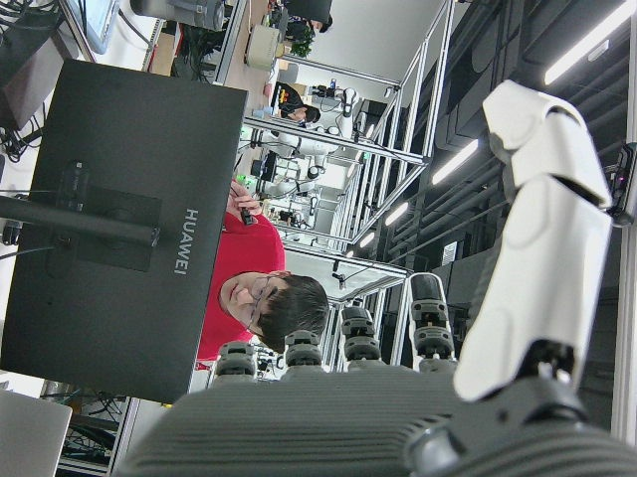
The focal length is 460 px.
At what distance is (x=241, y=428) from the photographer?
0.094 metres

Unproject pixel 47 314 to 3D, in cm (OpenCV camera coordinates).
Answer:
(-44.5, 11.9, 75.1)

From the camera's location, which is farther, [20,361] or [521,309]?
[20,361]

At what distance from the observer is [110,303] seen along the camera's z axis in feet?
2.457

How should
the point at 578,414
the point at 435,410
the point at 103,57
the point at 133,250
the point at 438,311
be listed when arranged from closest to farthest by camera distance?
the point at 578,414, the point at 435,410, the point at 438,311, the point at 133,250, the point at 103,57

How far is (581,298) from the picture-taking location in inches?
3.22

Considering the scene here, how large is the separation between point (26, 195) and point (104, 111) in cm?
27.8

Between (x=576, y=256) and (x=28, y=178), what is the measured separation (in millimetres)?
1034

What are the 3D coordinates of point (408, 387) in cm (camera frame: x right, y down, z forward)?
(2.0, 3.3, 10.6)

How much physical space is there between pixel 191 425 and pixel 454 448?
0.172 feet

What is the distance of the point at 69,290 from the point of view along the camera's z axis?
0.750 meters

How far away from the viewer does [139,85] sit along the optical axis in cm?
77.4

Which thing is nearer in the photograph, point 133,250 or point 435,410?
point 435,410

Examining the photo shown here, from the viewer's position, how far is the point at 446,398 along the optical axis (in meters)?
0.100

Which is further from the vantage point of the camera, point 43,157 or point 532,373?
point 43,157

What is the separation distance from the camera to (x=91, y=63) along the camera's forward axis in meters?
0.781

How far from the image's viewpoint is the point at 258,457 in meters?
0.089

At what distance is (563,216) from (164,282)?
28.80 inches

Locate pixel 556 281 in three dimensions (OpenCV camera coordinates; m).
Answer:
(0.042, 0.007, 0.082)

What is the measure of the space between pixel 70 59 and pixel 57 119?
11.0 cm

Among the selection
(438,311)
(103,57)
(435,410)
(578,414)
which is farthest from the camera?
(103,57)

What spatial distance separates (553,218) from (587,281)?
13mm

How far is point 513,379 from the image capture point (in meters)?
0.081
